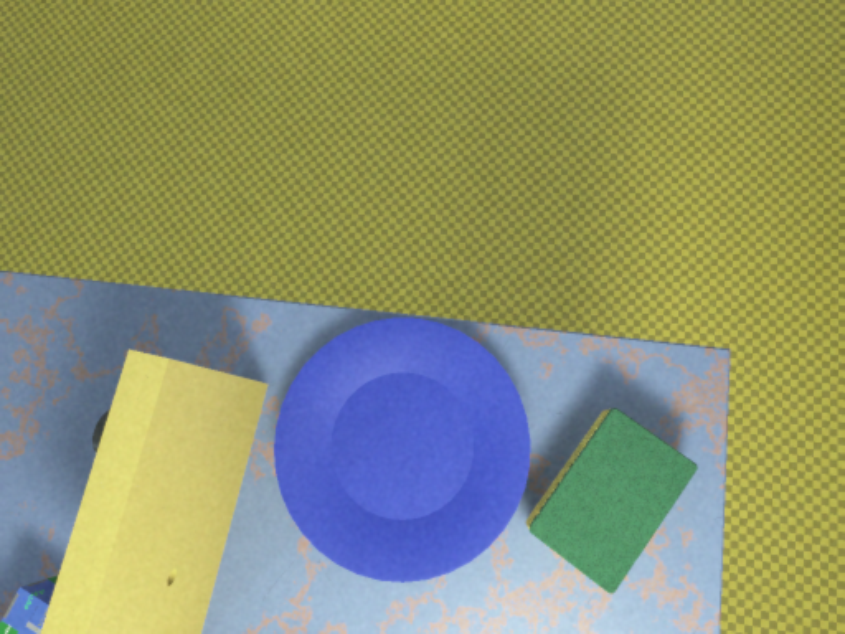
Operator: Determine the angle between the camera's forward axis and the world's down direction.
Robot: 13°
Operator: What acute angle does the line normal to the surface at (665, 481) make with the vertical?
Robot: 0°
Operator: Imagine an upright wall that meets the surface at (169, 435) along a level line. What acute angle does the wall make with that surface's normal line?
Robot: 90°
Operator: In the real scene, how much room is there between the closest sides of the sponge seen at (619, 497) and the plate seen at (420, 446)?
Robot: 1.2 centimeters
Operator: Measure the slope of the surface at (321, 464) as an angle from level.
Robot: 21°
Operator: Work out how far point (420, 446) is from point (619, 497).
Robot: 15.8 centimeters
